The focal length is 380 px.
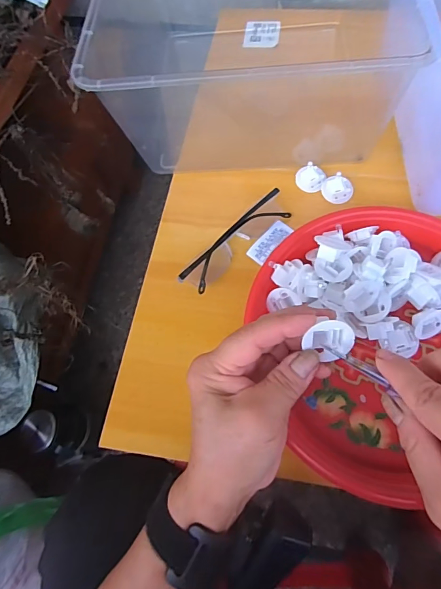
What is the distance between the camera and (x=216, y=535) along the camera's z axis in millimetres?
248

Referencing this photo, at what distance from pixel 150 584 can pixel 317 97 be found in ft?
1.411

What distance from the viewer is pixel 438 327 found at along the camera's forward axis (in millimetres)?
325

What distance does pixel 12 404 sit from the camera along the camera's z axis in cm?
57.3

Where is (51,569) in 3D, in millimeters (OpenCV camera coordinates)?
(-131, 212, 338)

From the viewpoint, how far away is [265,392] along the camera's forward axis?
232 mm

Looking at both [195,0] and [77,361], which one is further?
[77,361]

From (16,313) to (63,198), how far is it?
0.598 feet

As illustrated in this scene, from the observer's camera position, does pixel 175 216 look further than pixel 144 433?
Yes

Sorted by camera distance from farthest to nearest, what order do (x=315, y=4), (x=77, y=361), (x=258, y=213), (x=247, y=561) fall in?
1. (x=77, y=361)
2. (x=315, y=4)
3. (x=258, y=213)
4. (x=247, y=561)

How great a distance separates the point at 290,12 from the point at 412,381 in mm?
612

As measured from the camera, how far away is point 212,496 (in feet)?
0.774

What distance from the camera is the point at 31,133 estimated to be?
1.677ft

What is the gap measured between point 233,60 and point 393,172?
27.1cm

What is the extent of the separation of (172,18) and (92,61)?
0.157m

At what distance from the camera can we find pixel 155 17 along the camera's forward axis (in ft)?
1.993

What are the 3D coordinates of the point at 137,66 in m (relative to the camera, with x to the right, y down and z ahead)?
(-0.151, -0.420, 0.658)

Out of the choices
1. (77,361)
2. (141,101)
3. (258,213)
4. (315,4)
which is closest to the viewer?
(258,213)

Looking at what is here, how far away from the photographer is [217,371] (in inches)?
9.35

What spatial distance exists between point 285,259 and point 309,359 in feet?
0.428

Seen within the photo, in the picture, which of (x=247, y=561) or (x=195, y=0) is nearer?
(x=247, y=561)

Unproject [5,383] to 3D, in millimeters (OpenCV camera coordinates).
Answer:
(-299, 118, 575)

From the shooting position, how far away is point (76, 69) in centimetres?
29.8
